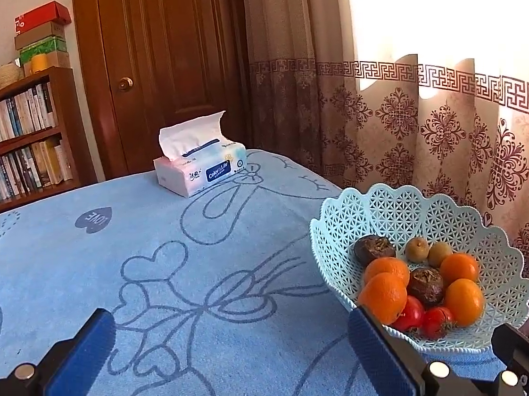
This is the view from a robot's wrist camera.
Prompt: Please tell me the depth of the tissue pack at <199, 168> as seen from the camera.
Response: 0.420 m

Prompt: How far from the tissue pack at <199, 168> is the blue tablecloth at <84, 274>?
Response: 0.223 m

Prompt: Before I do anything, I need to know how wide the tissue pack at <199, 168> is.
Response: 0.142 m

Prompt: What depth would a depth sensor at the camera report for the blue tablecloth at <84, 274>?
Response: 0.293 m

